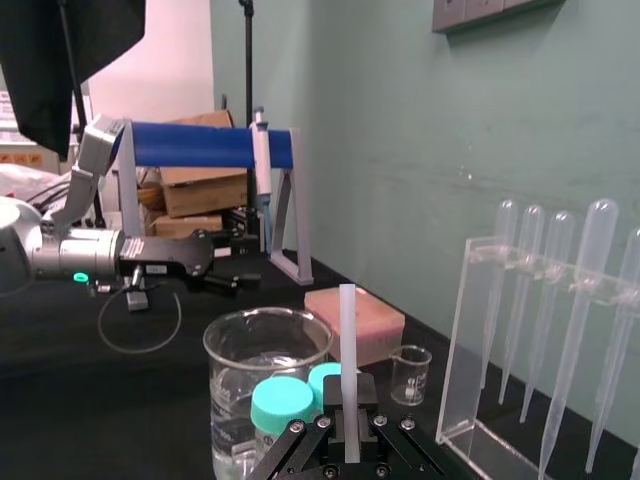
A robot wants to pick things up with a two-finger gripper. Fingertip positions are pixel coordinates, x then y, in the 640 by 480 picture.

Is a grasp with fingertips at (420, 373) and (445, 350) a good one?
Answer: No

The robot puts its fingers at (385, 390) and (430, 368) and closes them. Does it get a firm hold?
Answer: Yes

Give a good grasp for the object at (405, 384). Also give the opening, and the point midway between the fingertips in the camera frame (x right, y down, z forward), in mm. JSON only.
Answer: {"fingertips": [[379, 374], [437, 384]], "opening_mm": 61, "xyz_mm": [90, 141, 416]}

